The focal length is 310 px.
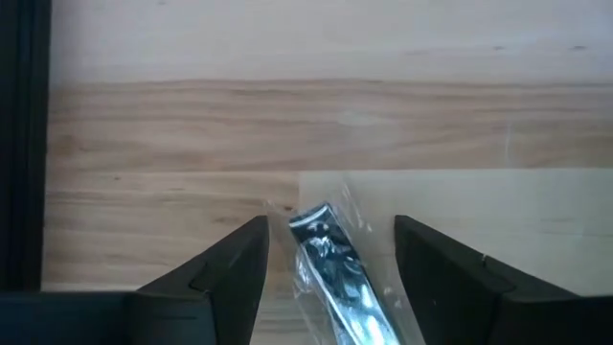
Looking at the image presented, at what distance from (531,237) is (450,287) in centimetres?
5.8

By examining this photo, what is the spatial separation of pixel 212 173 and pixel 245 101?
3.2 cm

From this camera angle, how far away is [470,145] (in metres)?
0.112

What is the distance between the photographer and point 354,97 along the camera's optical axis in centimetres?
11.8

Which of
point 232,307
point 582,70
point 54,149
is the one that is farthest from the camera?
point 54,149

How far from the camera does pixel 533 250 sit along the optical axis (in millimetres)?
108

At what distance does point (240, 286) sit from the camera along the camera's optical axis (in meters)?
0.073

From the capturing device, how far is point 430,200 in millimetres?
114

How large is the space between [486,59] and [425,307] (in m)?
0.090

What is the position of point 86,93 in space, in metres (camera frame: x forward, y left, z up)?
(0.130, 0.094, 0.035)

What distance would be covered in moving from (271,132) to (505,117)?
0.086 meters

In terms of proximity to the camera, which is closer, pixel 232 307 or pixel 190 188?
pixel 232 307

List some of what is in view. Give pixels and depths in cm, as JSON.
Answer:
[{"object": "wrapped silvery tube", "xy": [329, 264], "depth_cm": 11.3}]

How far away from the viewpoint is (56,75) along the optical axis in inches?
5.19

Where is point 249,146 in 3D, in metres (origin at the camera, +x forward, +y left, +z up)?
(0.122, 0.023, 0.011)

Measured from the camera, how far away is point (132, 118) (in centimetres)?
12.7

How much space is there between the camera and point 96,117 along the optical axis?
0.129 metres

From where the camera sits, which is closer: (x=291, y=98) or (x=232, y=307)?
(x=232, y=307)
